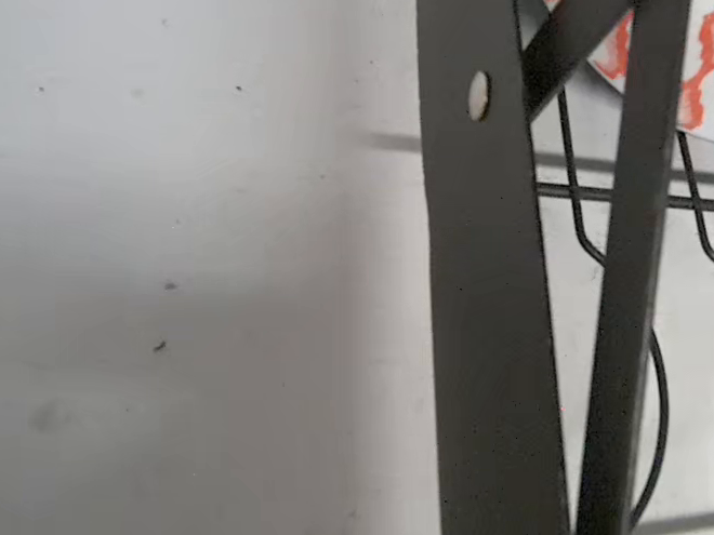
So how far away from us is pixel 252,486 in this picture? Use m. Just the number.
0.156
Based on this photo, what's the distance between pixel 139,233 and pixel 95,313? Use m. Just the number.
0.017
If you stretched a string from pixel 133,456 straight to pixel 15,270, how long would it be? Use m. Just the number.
0.039
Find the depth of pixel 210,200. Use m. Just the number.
0.170
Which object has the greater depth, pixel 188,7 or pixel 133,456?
pixel 188,7
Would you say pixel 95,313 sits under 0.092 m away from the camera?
No
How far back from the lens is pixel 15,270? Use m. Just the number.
0.160
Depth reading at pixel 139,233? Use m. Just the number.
0.166
